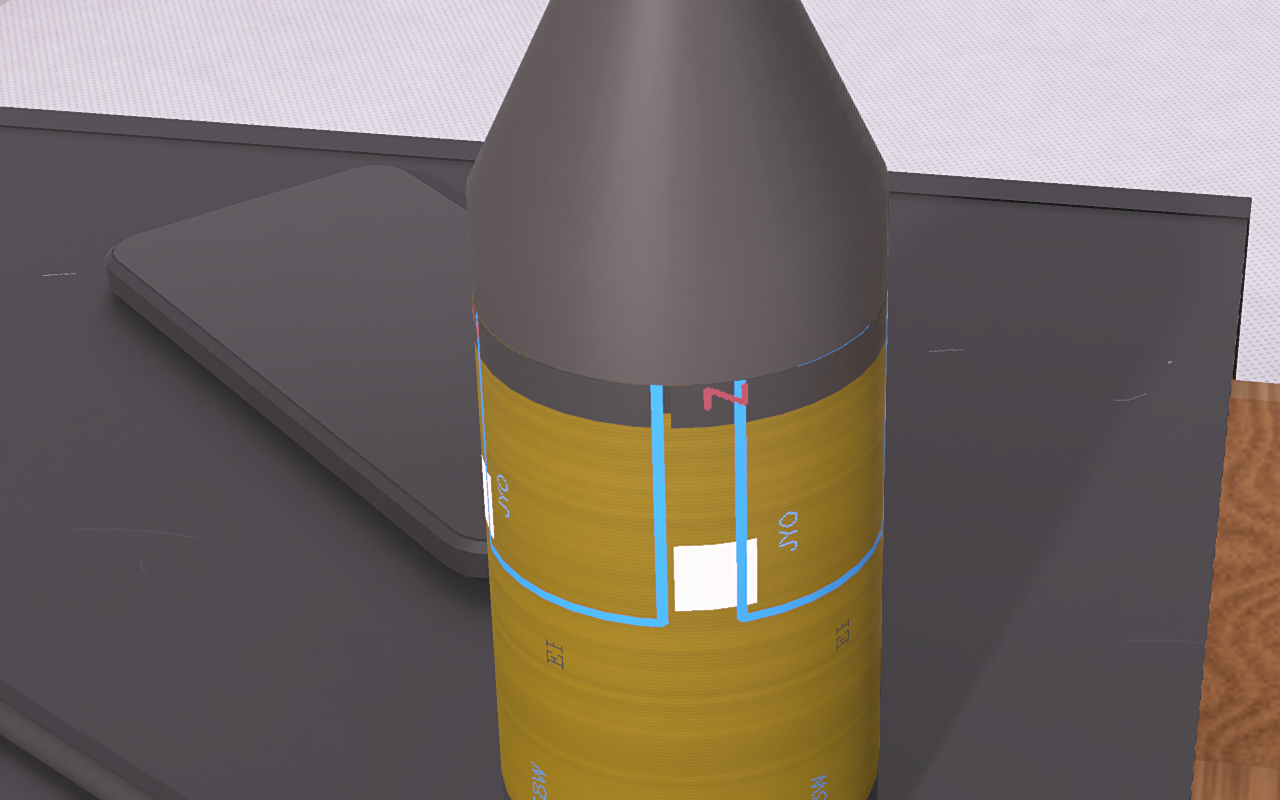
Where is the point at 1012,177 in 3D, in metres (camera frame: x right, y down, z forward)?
(0.476, -0.284, 3.602)

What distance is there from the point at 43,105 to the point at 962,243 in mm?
3423

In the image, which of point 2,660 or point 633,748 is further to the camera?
point 2,660

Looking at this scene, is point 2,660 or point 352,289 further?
point 352,289

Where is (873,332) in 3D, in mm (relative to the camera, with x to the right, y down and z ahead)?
(31, -9, 371)

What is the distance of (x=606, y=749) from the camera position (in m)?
0.39

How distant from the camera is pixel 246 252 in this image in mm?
585

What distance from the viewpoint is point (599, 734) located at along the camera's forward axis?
15.24 inches

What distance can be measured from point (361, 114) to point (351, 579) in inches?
133.03

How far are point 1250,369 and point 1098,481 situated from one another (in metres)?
2.71

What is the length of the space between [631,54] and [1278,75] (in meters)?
3.64

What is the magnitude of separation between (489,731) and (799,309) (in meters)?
0.12

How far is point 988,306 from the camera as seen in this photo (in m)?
0.57

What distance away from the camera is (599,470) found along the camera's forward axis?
365 mm

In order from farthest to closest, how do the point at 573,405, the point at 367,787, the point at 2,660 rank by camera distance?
the point at 2,660
the point at 367,787
the point at 573,405

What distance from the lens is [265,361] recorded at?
1.783 ft

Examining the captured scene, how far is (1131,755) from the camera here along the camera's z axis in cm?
44.2

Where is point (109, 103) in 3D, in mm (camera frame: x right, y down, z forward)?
(-730, -408, 3883)

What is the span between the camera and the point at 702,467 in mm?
363

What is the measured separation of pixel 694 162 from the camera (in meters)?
0.35

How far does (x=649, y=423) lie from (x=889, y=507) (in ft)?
0.51

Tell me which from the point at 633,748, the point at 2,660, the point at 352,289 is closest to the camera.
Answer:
the point at 633,748
